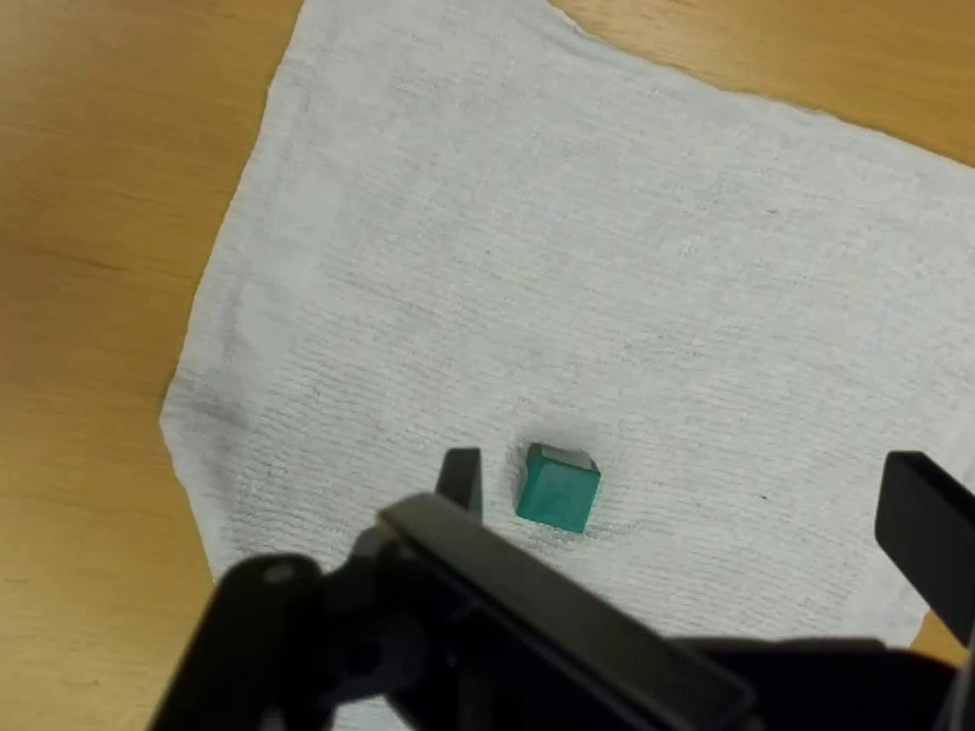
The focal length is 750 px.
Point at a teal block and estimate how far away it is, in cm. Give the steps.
Pixel: (557, 491)
Opposite edges: (551, 526), (566, 450)
Apparent span = sqrt((566 - 551)**2 + (526 - 450)**2) = 77 px
Physical span ~ 3.8 cm
Distance = focal length * physical span / apparent span = 750 * 3.8 / 77 = 37.0 cm
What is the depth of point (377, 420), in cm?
37.3
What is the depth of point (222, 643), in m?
0.088
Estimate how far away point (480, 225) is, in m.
0.361
